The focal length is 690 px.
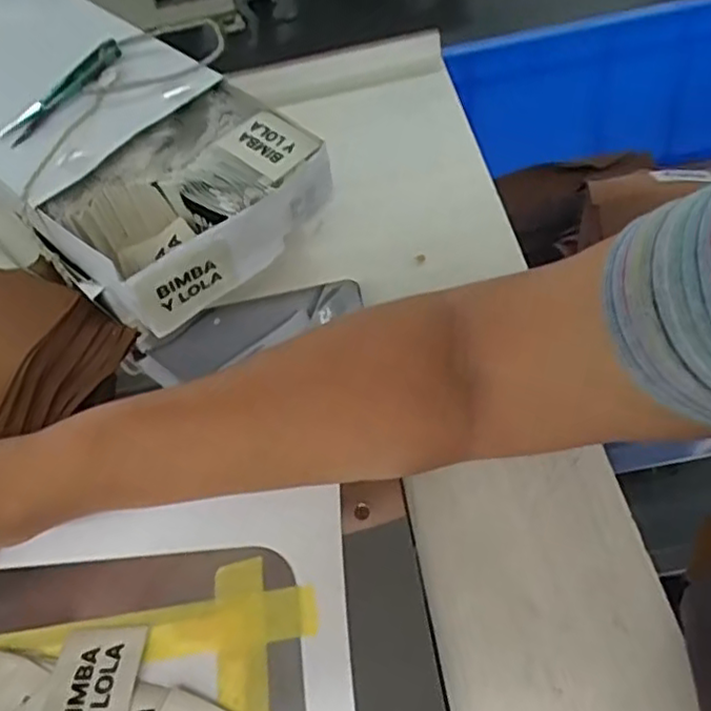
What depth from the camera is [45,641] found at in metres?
0.34

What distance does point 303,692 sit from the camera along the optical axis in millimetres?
310

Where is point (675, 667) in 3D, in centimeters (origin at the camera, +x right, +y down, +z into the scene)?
(14.4, 14.0, 31.2)

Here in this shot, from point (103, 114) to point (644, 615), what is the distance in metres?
0.45

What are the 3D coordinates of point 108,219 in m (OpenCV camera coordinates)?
(-0.164, -0.091, 0.461)

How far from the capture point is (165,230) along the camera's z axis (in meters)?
0.46

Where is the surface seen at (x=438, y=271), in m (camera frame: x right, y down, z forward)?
(0.059, -0.059, 0.492)

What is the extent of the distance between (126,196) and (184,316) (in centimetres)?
9.8

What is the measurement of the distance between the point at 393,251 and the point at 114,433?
0.26 m

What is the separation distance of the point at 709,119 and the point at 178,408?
2.508 ft

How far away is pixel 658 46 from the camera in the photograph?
0.75 m

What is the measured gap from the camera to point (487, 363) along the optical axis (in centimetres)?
32.5

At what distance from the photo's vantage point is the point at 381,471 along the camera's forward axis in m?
0.36

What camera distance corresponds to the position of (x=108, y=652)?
0.33 metres

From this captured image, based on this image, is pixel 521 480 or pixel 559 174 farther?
pixel 559 174

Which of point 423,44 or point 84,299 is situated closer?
point 84,299

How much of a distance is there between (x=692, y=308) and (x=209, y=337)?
1.118 ft

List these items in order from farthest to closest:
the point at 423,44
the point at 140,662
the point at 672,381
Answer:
the point at 423,44 → the point at 140,662 → the point at 672,381

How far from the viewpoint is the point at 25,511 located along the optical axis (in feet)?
0.99

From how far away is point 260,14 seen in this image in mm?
2580

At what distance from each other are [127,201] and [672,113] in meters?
0.67

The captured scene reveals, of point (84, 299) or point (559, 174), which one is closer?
point (84, 299)

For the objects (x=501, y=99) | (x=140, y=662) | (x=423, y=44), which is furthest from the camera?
(x=501, y=99)
